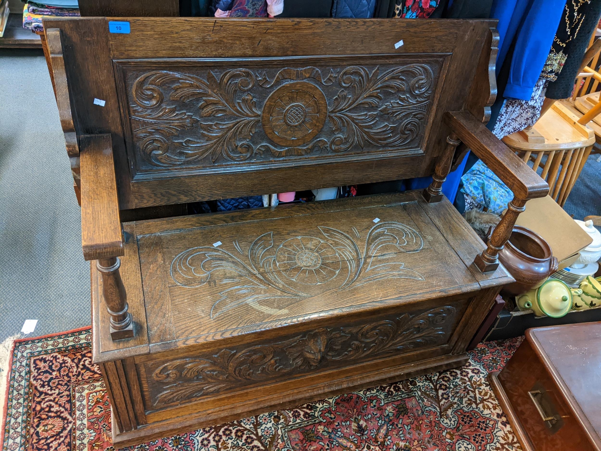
Please compute the straight-line distance between pixel x=439, y=158 and the yellow ceramic dish at x=548, y=299. (in m) Digits only.

0.47

How far would I have to move to get from the cardboard box at x=554, y=229 to the brown ceramic pot at x=526, y=260 in a straight line? (in m) Digits only.

0.25

Estimate the true distance between pixel x=453, y=338 and pixel x=437, y=355. (in m) Digits only.

0.06

The yellow ceramic dish at x=548, y=299 closer than 1 meter to the lens? Write 1 for yes and 0 for no.

0

Camera-to-brown ceramic pot at x=526, y=260 range? (in m) Digits only.

1.55

what depth is the cardboard box at x=554, y=229 at
(in m) Digits only.

1.73

distance camera pixel x=413, y=245
(in m) Digits only.

1.48

what depth is pixel x=437, y=355 at
(in m) Digits only.

1.57

